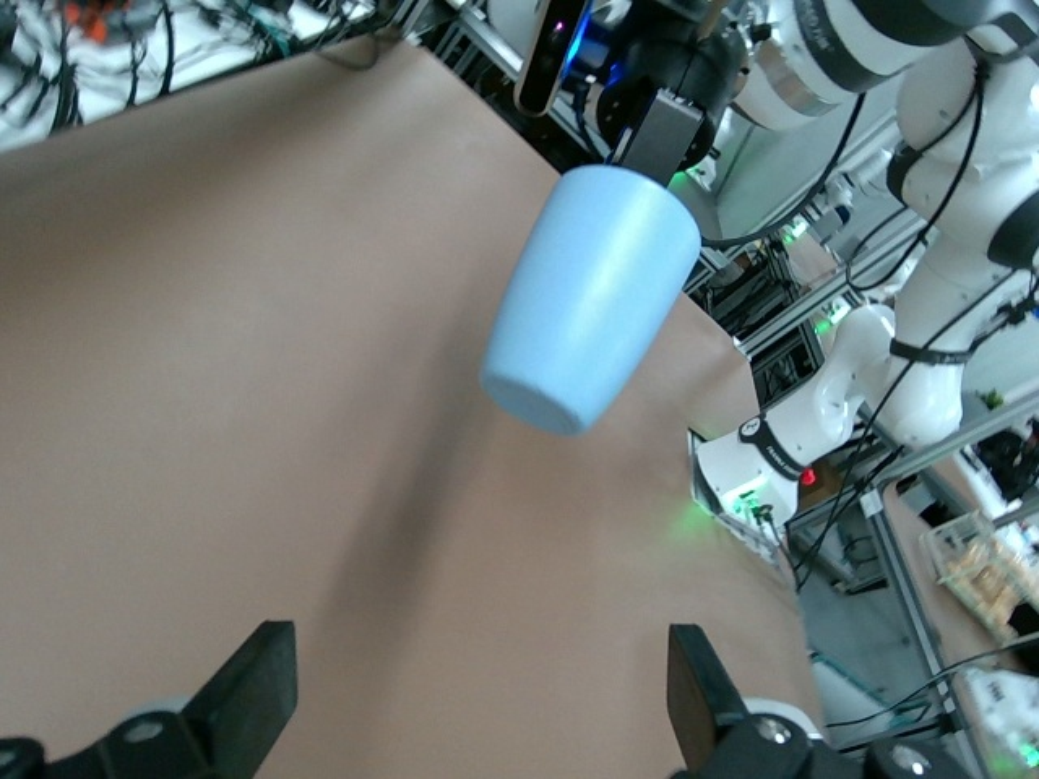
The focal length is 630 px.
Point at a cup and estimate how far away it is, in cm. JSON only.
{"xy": [590, 301], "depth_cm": 27.7}
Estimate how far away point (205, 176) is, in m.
0.710
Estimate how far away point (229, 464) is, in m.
0.524
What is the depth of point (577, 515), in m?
0.798
